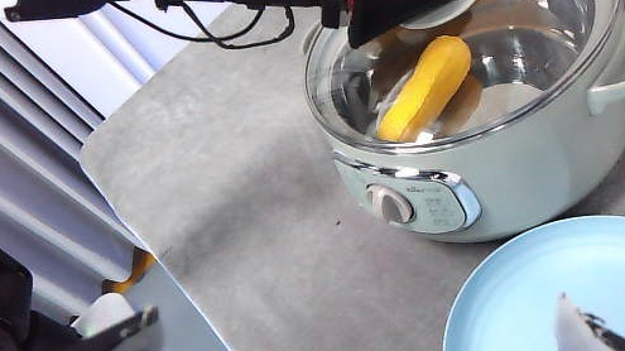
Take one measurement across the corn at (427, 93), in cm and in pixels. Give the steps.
True size ~ 3.8 cm
Opposite edges: (408, 81), (445, 104)
Size in the image = sqrt((445 - 408)**2 + (104 - 81)**2) = 44 px
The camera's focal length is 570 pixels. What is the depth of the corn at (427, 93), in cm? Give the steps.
Depth = focal length * true size / size in the image = 570 * 3.8 / 44 = 49.2 cm
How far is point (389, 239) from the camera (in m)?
0.51
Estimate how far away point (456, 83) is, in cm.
49.5
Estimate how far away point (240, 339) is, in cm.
51.5
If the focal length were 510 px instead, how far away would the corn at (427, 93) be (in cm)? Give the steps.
Depth = focal length * true size / size in the image = 510 * 3.8 / 44 = 44.0 cm
